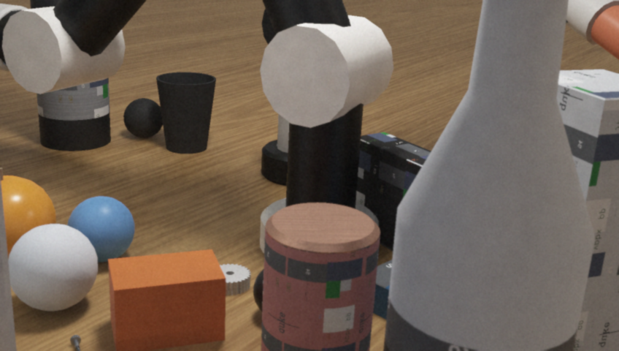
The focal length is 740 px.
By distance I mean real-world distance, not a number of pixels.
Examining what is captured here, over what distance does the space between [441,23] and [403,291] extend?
2042mm

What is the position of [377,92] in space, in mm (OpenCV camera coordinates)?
(59, -72, 649)

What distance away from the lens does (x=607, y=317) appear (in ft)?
1.545

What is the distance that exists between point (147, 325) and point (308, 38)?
252 millimetres

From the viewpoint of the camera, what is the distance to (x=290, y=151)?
0.651 meters

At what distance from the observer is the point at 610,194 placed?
43.6 cm

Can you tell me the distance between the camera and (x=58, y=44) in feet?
2.359

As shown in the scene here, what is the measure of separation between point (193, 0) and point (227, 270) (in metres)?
1.980

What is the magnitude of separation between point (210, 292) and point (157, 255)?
0.057 m

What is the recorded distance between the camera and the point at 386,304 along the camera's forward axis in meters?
0.577

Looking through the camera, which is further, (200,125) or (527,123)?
(200,125)

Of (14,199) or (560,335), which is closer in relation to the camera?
(560,335)

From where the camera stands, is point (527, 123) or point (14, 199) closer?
point (527, 123)

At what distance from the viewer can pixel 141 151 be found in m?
0.945

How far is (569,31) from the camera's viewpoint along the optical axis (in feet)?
7.309

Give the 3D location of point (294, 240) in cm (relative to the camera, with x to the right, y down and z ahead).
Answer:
(-0.9, 4.0, 45.1)

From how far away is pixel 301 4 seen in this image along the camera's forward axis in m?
0.603
